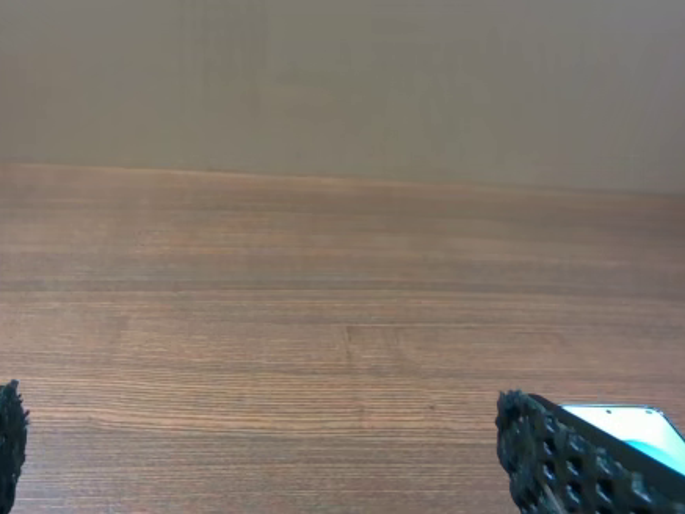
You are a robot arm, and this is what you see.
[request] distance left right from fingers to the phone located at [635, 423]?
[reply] 224mm right
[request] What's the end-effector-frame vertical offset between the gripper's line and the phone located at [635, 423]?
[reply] 168mm down
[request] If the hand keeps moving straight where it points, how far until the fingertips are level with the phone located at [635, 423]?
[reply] 157mm
